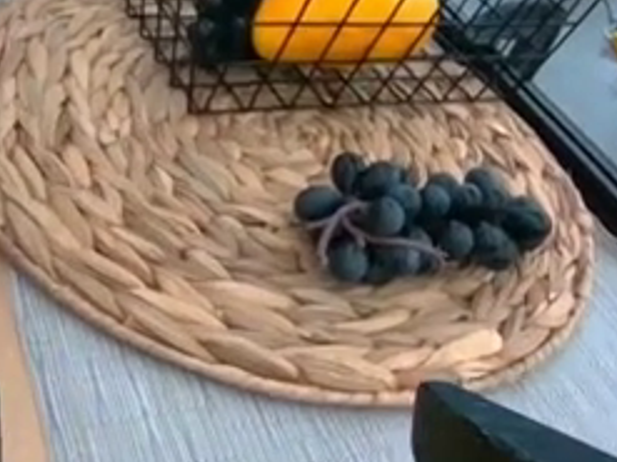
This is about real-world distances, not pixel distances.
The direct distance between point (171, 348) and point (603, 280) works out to 26.7 centimetres.
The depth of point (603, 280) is 48.7 centimetres.
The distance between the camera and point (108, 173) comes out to 39.2 centimetres.
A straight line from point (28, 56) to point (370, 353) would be 24.9 centimetres long.
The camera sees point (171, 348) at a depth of 33.1 centimetres.
